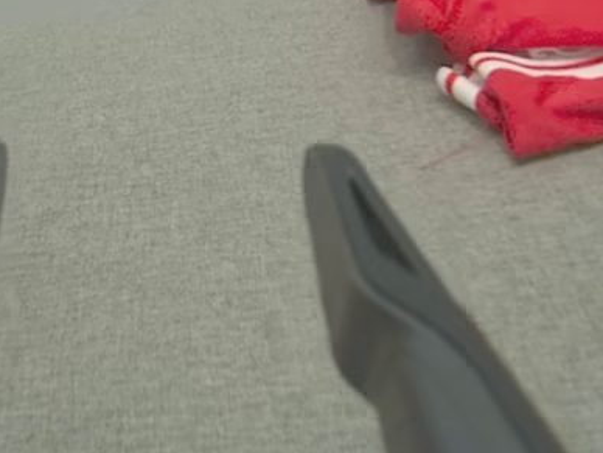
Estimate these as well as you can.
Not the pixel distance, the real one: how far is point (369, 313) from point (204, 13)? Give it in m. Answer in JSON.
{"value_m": 0.309}

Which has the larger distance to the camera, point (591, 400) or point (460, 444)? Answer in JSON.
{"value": "point (591, 400)"}

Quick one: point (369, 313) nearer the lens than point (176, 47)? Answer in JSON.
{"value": true}

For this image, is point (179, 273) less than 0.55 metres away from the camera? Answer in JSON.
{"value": true}

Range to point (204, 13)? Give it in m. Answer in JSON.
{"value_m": 0.366}

